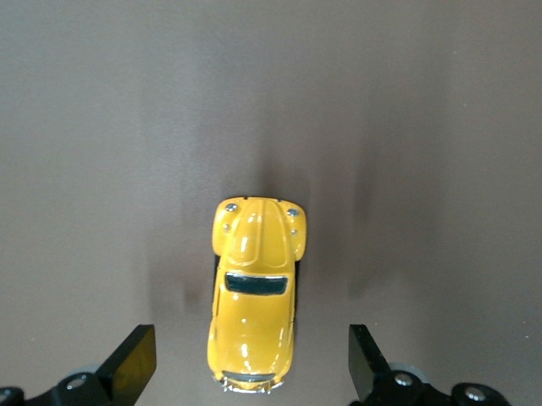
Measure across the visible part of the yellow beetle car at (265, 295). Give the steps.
Physical size ≈ 4.0 cm
Edge pixels: (213, 293), (295, 297)
Apparent size = √((295 − 213)² + (297 − 293)²) = 82 px
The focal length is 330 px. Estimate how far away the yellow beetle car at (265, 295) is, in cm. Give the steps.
Distance = focal length × physical size ÷ apparent size = 330 × 4.0 ÷ 82 = 16.1 cm
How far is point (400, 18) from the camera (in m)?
0.162
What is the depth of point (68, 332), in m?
0.180
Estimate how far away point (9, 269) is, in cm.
17.3
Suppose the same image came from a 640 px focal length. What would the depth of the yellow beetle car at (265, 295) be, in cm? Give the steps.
Distance = focal length × physical size ÷ apparent size = 640 × 4.0 ÷ 82 = 31.2 cm
